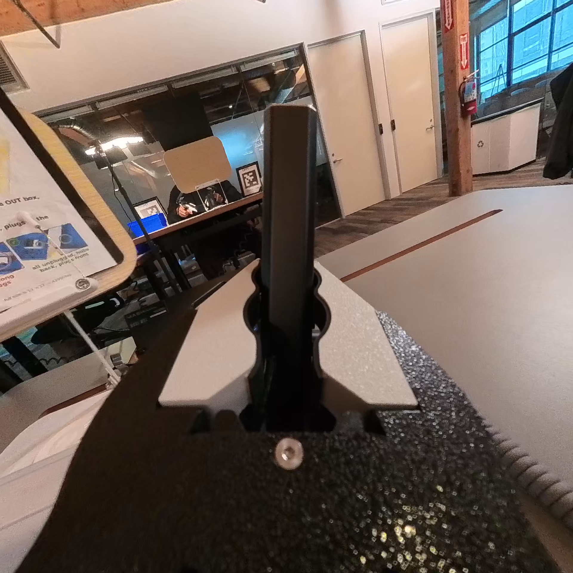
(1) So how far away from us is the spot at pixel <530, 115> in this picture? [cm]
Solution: I'd say 316.8 centimeters.
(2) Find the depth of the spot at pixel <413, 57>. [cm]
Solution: It's about 375.7 centimeters away.
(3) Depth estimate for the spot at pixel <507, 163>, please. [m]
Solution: Around 3.345 meters.
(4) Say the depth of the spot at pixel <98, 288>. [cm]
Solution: Depth: 28.1 centimeters.
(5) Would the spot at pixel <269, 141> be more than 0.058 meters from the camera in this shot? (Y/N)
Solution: Y
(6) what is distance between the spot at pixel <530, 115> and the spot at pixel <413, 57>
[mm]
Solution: Roughly 1899 millimeters.
